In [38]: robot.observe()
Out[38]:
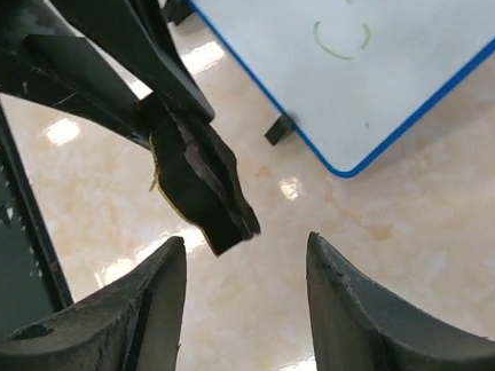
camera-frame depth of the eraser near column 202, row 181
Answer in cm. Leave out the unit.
13
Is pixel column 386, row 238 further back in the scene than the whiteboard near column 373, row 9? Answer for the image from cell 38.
yes
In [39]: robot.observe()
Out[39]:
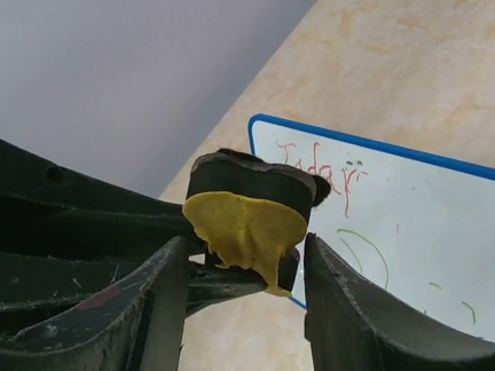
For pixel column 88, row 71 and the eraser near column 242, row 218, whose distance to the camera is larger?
pixel column 88, row 71
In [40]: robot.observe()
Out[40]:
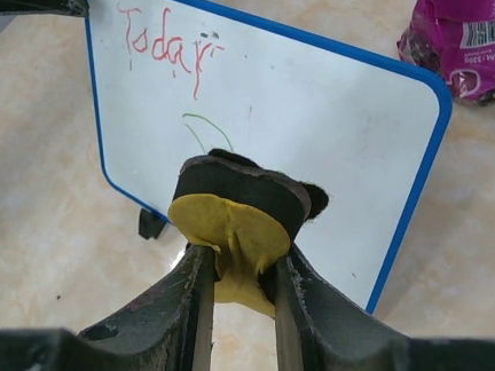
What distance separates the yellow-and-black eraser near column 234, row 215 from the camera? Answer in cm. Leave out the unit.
12
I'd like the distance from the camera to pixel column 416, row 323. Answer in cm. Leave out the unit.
35
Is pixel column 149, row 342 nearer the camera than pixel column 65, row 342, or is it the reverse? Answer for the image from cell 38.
pixel column 65, row 342
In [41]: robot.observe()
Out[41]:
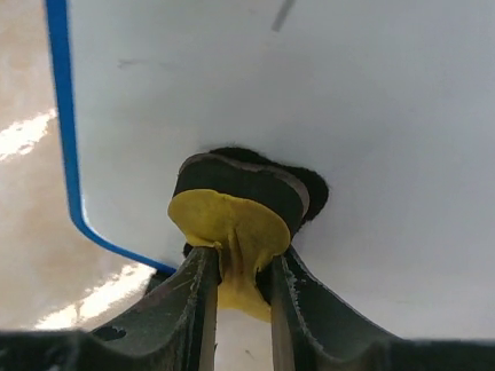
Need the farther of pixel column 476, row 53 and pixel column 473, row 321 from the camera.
pixel column 473, row 321
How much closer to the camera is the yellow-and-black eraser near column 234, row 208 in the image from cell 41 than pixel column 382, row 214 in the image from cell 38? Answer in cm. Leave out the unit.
26
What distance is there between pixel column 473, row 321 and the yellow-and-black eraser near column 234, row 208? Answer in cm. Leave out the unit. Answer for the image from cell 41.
11
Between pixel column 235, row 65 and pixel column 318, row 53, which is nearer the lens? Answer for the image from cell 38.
pixel column 318, row 53
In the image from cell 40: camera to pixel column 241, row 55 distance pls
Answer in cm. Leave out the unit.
30
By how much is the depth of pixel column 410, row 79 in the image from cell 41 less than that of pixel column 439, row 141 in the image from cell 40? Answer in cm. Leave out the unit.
15
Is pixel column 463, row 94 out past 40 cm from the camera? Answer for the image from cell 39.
yes
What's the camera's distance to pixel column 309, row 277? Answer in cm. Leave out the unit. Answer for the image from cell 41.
11
